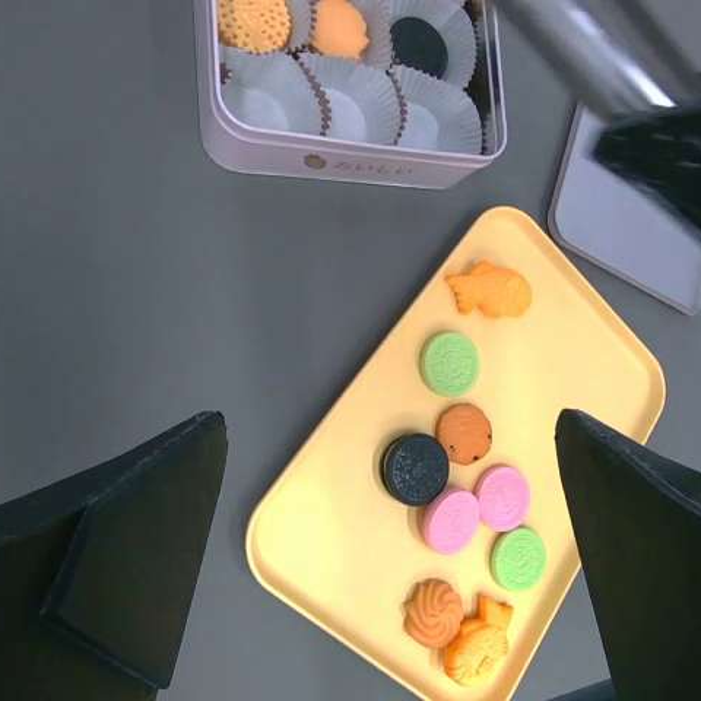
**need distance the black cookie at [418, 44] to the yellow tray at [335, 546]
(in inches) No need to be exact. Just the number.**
13

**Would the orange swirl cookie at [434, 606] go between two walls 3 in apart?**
yes

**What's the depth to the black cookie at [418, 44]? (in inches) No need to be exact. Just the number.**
15

